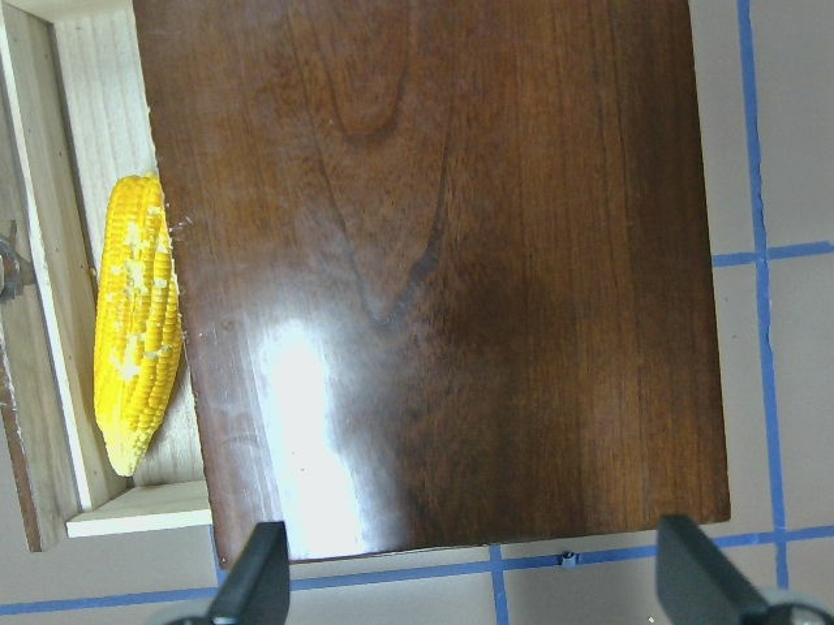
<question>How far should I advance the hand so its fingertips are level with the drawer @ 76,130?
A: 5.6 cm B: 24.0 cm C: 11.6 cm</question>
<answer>B</answer>
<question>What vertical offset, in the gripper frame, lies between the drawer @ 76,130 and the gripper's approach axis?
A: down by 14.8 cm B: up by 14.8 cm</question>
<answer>B</answer>
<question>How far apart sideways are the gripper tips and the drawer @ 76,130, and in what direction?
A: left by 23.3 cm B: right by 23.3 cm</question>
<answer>A</answer>
